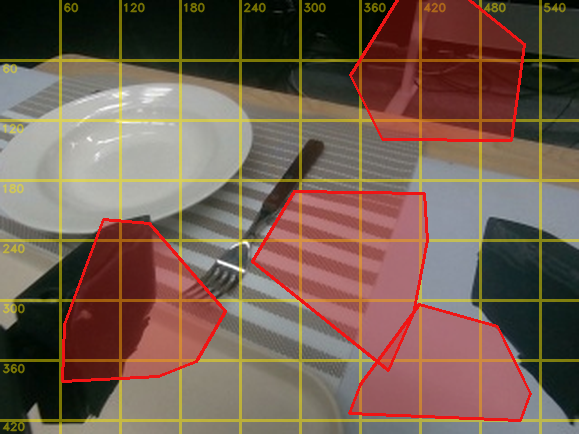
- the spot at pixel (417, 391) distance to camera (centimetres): 22
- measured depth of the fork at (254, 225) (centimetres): 30
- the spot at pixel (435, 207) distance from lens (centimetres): 32
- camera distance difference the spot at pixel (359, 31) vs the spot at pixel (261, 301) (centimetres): 135
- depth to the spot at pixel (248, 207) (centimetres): 32
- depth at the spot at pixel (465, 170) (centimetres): 35
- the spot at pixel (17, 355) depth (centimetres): 6
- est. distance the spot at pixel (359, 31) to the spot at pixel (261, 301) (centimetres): 160
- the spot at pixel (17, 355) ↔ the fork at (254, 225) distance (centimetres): 24
